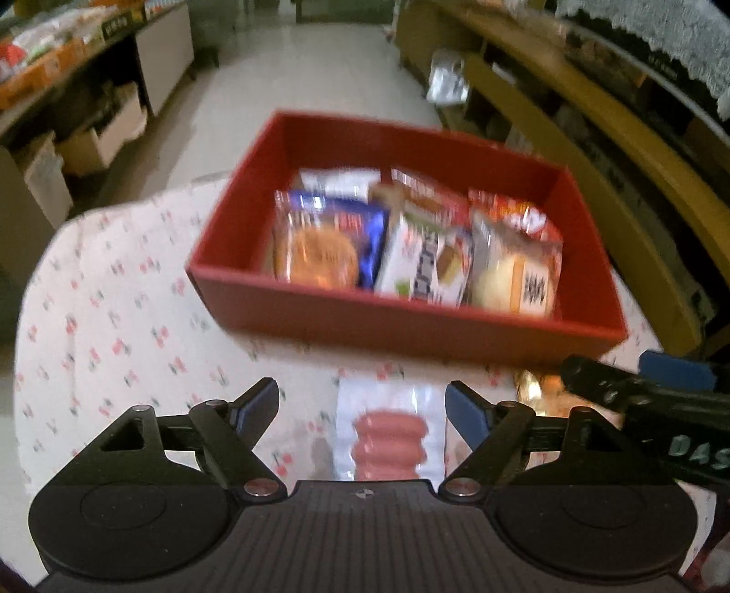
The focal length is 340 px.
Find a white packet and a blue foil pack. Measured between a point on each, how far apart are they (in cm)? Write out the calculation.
White packet: pixel (331, 182), depth: about 27.2 cm
Blue foil pack: pixel (363, 221), depth: about 22.8 cm
Gap across the image: about 5.4 cm
Depth gap = 27.2 - 22.8 = 4.4 cm
Total distance = sqrt(gap across the image^2 + depth gap^2) = sqrt(5.4^2 + 4.4^2) = 7.0 cm
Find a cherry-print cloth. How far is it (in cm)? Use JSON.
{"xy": [115, 330], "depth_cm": 21.4}
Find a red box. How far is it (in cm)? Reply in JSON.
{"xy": [244, 297], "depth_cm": 18.5}
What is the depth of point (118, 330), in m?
0.215
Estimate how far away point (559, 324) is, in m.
0.178
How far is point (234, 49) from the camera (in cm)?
130.3
